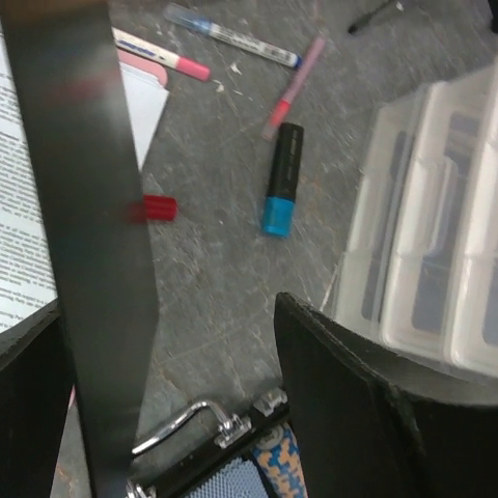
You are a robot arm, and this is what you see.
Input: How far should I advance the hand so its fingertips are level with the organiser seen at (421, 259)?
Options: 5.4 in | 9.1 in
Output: 5.4 in
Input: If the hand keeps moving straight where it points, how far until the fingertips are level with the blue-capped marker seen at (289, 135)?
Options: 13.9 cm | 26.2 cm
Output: 26.2 cm
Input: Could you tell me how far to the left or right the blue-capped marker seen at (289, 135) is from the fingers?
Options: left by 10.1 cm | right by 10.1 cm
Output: right by 10.1 cm
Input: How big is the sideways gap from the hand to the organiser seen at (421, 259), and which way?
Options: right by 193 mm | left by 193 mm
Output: right by 193 mm
